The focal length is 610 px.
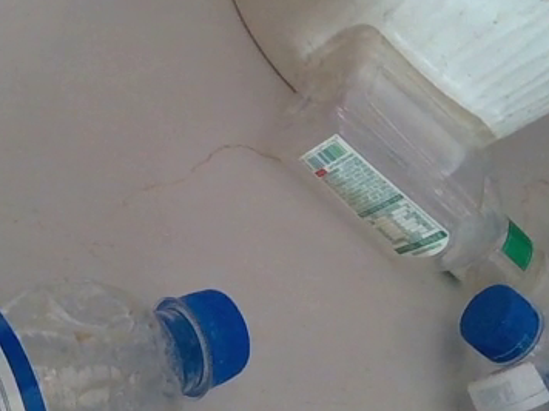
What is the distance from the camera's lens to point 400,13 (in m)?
0.267

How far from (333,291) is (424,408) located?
65 millimetres

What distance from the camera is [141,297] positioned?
0.739 feet

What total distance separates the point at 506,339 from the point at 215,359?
15.1 centimetres

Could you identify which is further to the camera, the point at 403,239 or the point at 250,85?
the point at 250,85

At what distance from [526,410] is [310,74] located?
176 mm

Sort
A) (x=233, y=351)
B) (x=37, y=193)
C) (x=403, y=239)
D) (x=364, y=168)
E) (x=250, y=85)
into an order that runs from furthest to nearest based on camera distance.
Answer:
(x=250, y=85) → (x=403, y=239) → (x=364, y=168) → (x=37, y=193) → (x=233, y=351)

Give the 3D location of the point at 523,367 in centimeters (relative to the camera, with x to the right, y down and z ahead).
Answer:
(10.5, 6.8, 26.3)

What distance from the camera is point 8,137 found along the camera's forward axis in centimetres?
22.4

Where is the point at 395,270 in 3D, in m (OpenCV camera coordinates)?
(0.060, 0.032, 0.306)

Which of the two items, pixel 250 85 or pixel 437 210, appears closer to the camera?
pixel 437 210

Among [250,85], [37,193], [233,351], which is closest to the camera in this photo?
[233,351]

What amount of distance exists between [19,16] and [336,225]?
173 mm

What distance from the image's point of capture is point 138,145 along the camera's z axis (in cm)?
25.4

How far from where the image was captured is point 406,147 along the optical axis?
261mm

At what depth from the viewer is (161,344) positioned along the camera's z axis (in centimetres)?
16.9

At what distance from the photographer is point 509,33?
0.258 meters

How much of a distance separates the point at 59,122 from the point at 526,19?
196 millimetres

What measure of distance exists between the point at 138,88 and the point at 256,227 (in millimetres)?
82

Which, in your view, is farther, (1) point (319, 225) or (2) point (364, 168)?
(1) point (319, 225)

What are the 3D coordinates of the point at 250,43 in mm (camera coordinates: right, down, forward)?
(-13, -88, 324)

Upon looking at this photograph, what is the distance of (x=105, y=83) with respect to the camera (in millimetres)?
260

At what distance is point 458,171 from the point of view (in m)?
0.279
